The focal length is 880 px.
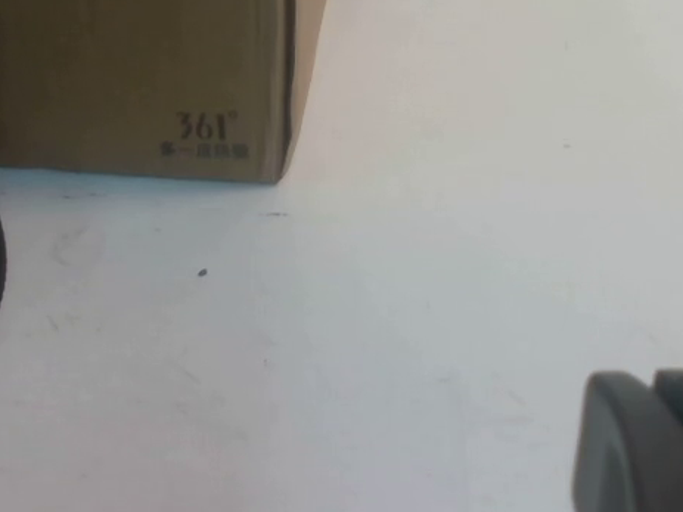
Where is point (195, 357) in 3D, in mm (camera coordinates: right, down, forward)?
(-50, 35, 301)

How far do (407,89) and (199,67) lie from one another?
13.5 centimetres

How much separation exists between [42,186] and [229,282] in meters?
0.100

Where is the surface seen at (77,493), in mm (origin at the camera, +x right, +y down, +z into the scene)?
(-77, 69, 257)

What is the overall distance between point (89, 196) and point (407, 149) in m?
0.144

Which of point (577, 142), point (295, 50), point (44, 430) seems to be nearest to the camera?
point (44, 430)

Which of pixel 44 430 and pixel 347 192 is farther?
pixel 347 192

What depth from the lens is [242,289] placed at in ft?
1.079

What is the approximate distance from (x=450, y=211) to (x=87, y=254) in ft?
0.489

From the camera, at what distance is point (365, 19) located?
1.667 feet

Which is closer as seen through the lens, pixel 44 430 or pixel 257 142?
pixel 44 430

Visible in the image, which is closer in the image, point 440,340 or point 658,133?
point 440,340

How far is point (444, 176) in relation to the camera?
1.291ft

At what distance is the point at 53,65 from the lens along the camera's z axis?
0.353m

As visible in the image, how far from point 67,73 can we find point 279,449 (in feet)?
0.592

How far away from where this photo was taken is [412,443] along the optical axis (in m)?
0.280

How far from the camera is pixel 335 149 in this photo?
0.405 meters

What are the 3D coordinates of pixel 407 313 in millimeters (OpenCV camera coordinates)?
(24, 21, 325)

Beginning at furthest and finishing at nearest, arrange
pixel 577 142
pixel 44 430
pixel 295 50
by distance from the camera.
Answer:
pixel 577 142 → pixel 295 50 → pixel 44 430

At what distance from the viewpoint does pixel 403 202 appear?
37.7cm

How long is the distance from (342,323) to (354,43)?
21.9cm

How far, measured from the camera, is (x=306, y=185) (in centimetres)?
38.2

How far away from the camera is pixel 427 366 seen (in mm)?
305
